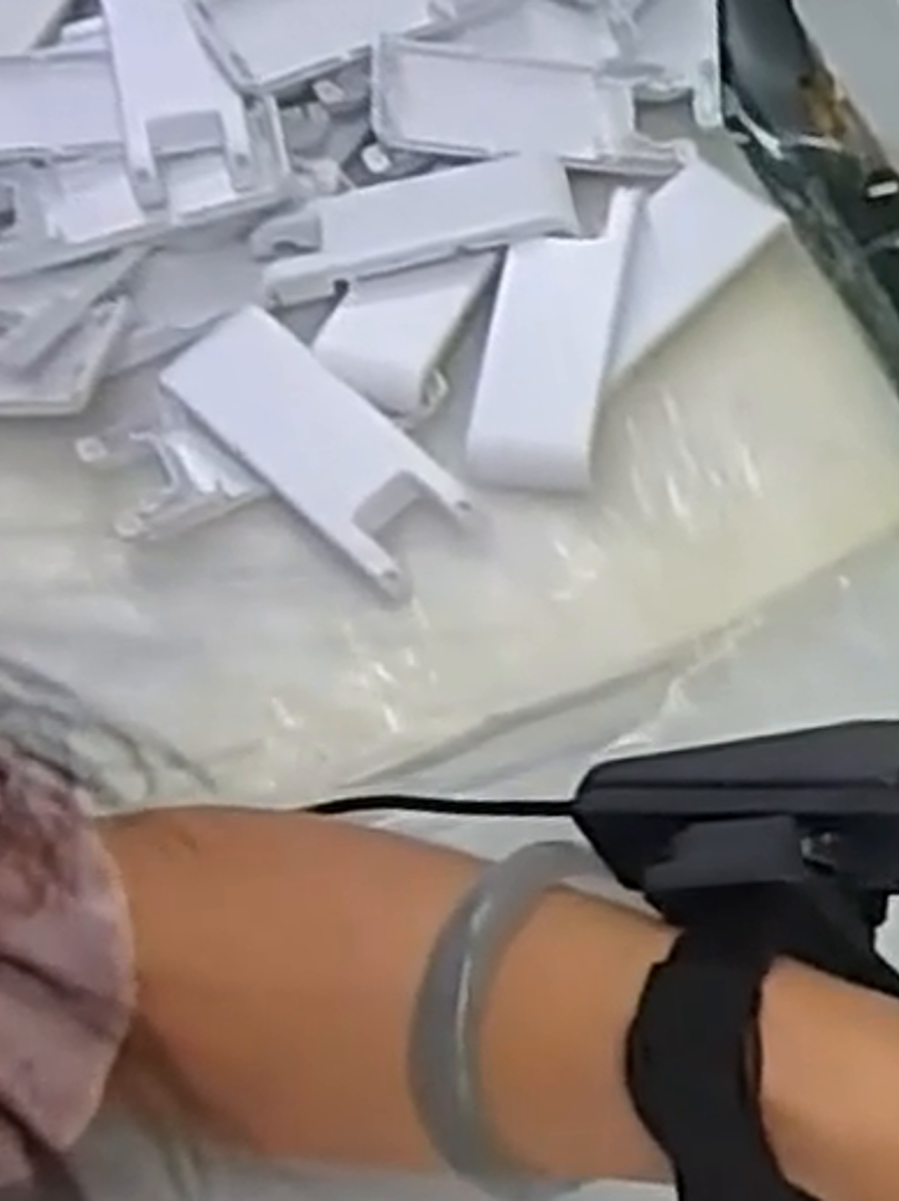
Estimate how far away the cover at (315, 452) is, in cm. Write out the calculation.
Opposite edges: (164, 369), (408, 591)
True size ≈ 9.7 cm
Size in the image = √((408 - 164)² + (591 - 369)²) = 330 px
Focal length ≈ 1690 px
Distance from the camera = focal length · true size / size in the image = 1690 · 9.7 / 330 = 49.7 cm
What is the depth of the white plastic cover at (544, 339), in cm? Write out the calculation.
Opposite edges: (617, 187), (561, 491)
True size ≈ 9.5 cm
Size in the image = √((617 - 561)² + (491 - 187)²) = 309 px
Distance from the camera = focal length · true size / size in the image = 1690 · 9.5 / 309 = 52.0 cm
